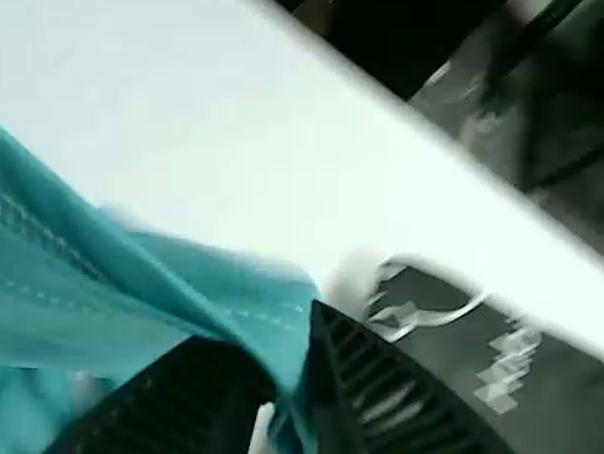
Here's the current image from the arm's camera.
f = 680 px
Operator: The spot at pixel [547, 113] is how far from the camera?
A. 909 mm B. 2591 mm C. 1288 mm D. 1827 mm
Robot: D
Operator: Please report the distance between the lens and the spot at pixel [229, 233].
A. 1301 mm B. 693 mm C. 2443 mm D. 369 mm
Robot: D
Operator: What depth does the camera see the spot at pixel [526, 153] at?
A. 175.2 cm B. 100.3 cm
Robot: A
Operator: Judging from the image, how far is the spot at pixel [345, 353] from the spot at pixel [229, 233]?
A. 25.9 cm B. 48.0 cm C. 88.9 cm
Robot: A
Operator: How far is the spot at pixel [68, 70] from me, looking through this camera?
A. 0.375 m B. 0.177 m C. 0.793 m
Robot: A
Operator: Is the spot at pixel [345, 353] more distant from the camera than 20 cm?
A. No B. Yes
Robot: A
